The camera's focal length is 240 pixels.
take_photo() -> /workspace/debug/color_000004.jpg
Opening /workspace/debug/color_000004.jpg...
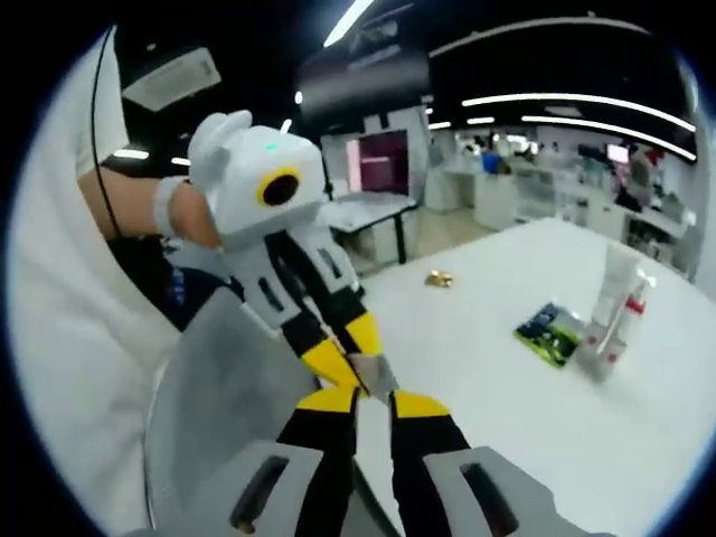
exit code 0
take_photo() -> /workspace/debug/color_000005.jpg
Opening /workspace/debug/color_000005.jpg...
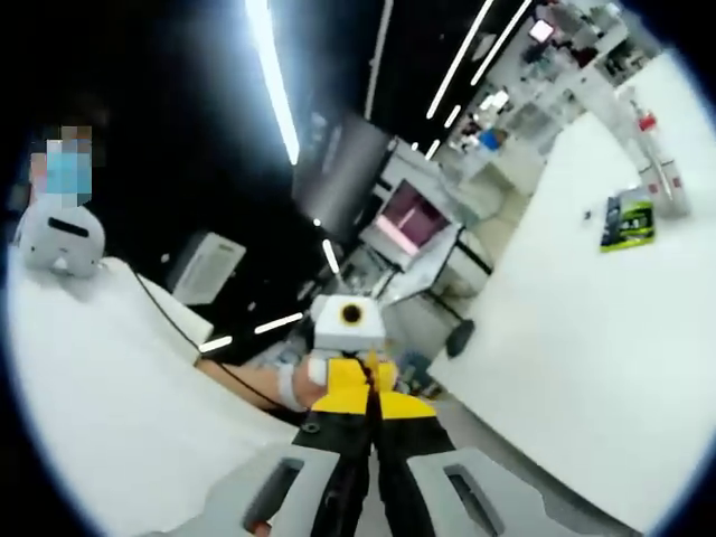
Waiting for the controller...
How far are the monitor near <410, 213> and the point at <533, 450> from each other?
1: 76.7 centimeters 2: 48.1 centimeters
1
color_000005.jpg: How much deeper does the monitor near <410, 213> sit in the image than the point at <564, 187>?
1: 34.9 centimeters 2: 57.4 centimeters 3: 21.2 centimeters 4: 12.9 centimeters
1
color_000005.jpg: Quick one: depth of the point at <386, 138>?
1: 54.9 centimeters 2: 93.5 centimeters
1
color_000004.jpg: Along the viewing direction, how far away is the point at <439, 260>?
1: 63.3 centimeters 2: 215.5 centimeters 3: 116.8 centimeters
1
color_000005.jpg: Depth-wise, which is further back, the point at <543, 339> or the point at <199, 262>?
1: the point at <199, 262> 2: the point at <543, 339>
1
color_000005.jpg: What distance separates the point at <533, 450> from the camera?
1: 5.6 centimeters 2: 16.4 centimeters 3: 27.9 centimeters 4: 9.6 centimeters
2
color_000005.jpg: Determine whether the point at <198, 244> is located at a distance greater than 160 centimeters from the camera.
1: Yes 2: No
1
